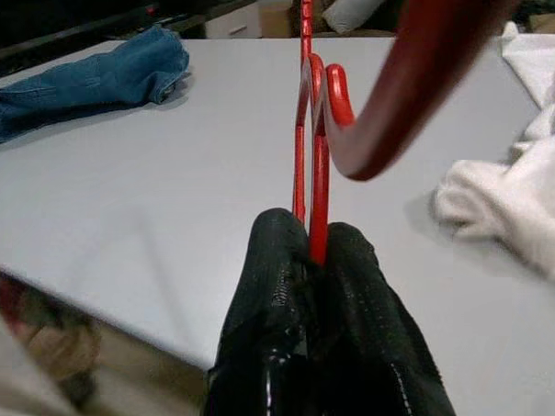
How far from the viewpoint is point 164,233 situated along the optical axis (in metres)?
0.287

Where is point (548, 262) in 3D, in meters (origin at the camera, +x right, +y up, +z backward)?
(0.150, -0.030, -0.206)

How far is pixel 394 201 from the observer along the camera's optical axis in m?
0.282

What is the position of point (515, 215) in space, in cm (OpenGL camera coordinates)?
(14.0, -0.4, -21.8)

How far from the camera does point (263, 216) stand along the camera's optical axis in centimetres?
8.6

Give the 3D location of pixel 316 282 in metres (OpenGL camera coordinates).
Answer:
(0.007, -0.014, -0.071)

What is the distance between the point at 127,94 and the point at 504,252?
1.603ft

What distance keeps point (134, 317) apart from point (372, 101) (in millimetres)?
215

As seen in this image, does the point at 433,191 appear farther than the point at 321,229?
Yes

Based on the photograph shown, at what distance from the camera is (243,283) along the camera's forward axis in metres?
0.069

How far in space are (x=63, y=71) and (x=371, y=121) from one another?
546 mm

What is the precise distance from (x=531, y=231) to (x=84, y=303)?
27.7 centimetres

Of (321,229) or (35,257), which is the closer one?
(321,229)

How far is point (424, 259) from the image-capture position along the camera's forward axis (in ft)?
0.775

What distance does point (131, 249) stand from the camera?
0.910 feet

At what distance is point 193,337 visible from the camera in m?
0.216

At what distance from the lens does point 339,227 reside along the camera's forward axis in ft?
0.278

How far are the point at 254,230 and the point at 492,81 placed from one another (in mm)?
462

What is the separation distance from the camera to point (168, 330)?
0.221 meters

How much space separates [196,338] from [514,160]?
273 mm

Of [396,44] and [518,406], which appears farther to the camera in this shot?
[518,406]

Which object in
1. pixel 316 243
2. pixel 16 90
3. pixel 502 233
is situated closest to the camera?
pixel 316 243

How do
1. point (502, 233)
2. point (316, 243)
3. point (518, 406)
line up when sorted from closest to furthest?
point (316, 243)
point (518, 406)
point (502, 233)
